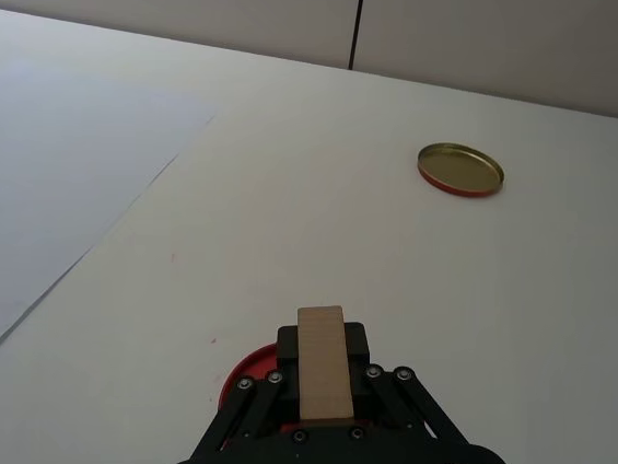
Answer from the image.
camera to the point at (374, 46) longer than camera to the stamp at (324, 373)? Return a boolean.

true

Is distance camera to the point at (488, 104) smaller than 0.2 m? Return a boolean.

false

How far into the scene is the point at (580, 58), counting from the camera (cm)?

41

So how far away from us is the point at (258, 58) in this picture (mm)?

459

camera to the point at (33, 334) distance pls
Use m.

0.21

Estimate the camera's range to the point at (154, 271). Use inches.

10

